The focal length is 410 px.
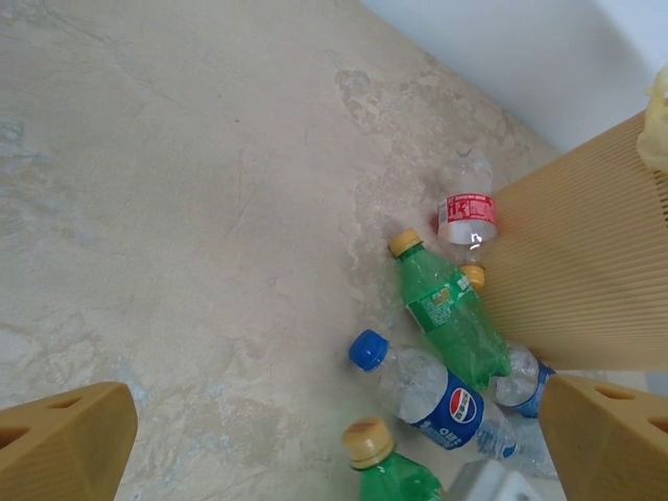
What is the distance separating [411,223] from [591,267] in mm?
172

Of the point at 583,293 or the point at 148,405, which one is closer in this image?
the point at 148,405

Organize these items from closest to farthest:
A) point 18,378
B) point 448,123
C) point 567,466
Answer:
point 567,466 < point 18,378 < point 448,123

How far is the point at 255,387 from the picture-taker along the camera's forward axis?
29.3cm

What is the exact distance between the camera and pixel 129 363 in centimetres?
25.3

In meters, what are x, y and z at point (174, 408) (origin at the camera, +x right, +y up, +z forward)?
(-0.100, -0.103, 0.260)

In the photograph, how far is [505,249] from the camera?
425 millimetres

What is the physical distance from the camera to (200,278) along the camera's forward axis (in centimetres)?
29.5

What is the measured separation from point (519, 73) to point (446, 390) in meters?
0.508

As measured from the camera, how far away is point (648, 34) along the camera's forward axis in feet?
1.771

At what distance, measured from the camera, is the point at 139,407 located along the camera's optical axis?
0.816 feet

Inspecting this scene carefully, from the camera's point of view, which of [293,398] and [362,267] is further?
[362,267]

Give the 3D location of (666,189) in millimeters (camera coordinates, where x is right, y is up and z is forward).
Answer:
(256, 44, 306)

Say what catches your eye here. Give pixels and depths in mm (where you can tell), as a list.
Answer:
- blue-labelled clear bottle [438, 397]
- bin [585, 271]: 350 mm
- green bottle [454, 313]: 367 mm
- red-labelled clear bottle [464, 209]

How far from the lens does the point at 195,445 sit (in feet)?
0.854

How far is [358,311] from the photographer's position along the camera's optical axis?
14.43 inches

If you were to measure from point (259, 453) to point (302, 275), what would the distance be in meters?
0.138

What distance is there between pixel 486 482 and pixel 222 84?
34.9cm
